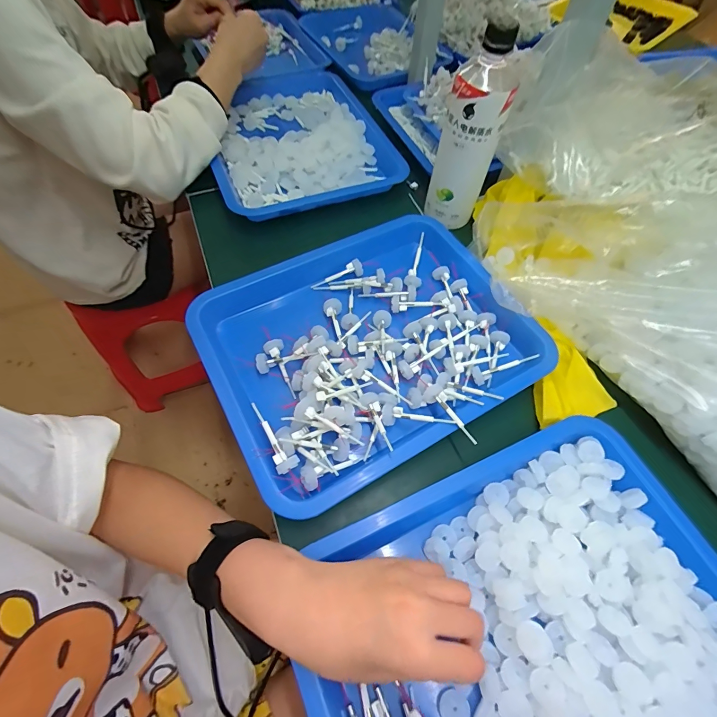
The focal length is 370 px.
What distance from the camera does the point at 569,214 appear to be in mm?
425

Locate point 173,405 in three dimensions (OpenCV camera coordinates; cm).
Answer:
(-59.3, 15.1, 118.6)

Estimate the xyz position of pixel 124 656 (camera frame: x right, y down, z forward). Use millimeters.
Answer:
(-190, 241, 299)

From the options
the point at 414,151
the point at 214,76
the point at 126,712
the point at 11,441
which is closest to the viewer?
the point at 11,441

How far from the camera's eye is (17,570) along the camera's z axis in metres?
0.229

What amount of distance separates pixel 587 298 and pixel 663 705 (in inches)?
12.51

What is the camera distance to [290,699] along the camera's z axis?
0.408 metres

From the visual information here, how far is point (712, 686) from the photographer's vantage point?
0.257m

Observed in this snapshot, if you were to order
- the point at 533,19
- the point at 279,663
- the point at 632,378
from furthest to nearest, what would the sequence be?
the point at 533,19 > the point at 279,663 > the point at 632,378

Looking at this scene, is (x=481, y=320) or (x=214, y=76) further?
(x=214, y=76)

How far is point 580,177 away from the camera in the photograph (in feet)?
1.139

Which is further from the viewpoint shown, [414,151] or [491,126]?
[414,151]

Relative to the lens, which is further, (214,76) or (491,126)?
(214,76)

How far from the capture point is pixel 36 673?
22.9cm

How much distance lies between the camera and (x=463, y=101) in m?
0.390

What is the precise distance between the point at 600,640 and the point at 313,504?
0.232 m

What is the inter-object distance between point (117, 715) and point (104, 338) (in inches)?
33.50

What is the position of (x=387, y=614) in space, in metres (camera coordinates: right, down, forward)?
(0.018, 0.160, 0.231)

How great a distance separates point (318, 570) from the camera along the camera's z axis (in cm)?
25.8

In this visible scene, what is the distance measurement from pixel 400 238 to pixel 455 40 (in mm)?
592

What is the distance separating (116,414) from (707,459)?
136.6 cm

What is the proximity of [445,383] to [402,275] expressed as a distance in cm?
15.0

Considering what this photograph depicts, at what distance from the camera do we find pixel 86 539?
0.997 ft
